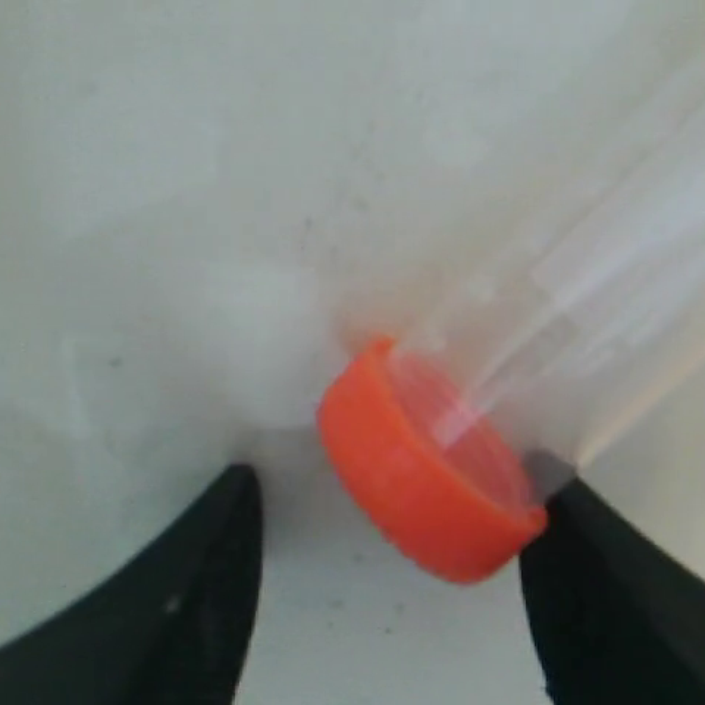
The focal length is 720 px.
The distance from the fingertips to the orange cap at (419, 491) is 3 centimeters.
